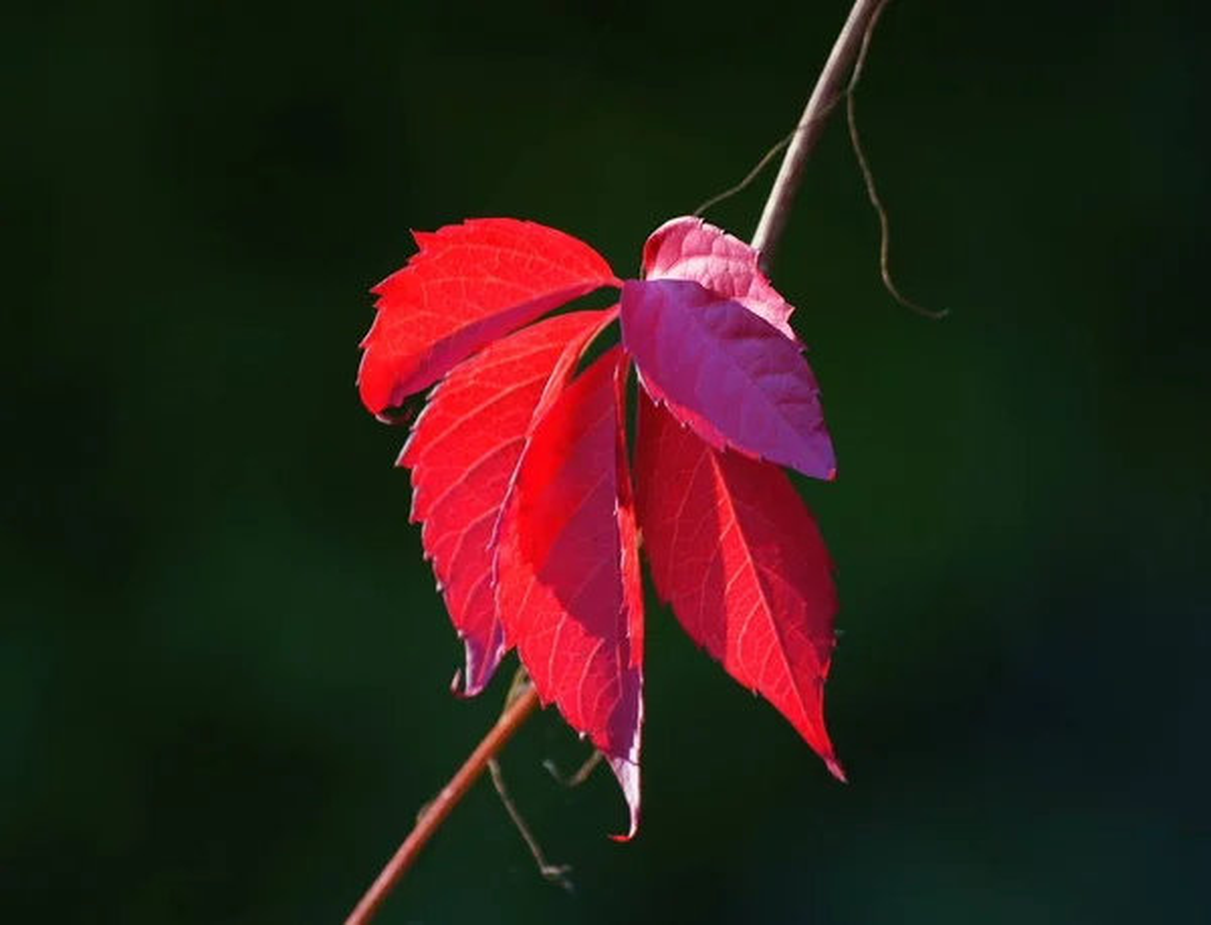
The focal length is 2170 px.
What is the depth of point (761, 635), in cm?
34.6
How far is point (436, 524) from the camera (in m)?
0.358
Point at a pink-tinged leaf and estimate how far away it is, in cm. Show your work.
Pixel: (578, 570)
Edge pixels: (570, 384), (630, 833)
Apparent span = √((630 - 570)² + (833 - 384)²) = 453 px
Real span ≈ 7.2 cm
Distance = focal length × real span / apparent span = 2170 × 7.2 / 453 = 34.5 cm
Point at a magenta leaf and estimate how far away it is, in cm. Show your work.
Pixel: (725, 374)
Edge pixels: (622, 287), (834, 465)
Apparent span = √((834 - 622)² + (465 - 287)²) = 277 px
Real span ≈ 4.2 cm
Distance = focal length × real span / apparent span = 2170 × 4.2 / 277 = 32.9 cm
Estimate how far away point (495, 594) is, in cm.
34.9
